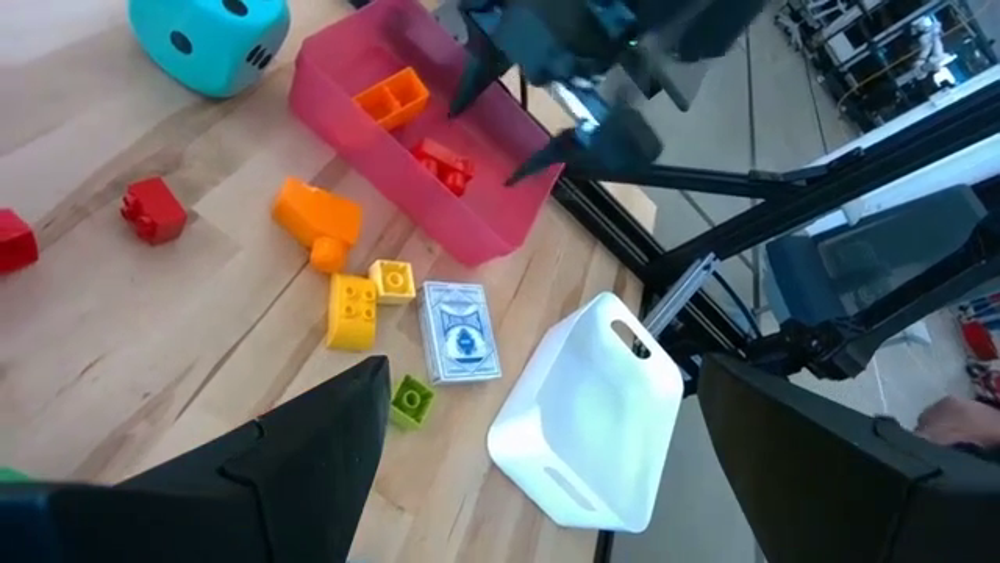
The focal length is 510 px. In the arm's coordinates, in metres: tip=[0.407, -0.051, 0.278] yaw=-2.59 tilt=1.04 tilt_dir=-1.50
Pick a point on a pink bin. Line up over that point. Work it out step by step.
Pink bin: pixel (467, 219)
Spot straight below the gripper: (228, 504)
Offset right in the picture ≈ 0.129 m
Offset up in the picture ≈ 0.242 m
Picture right, in the arm's axes = (cos(yaw), sin(yaw)) = (cos(-2.59), sin(-2.59)) = (-0.852, -0.524)
Picture up, in the arm's axes = (-sin(yaw), cos(yaw)) = (0.524, -0.852)
Move = offset right × picture right + offset up × picture up = 0.129 × (-0.852, -0.524) + 0.242 × (0.524, -0.852) = (0.017, -0.274) m
Target = tip + move = (0.407, -0.051) + (0.017, -0.274) = (0.424, -0.325) m
Length of the move = √(0.017² + (-0.274)²) = 0.275 m
Lined up to begin with (within 0.02 m)? 0.275 ≥ 0.02, so no
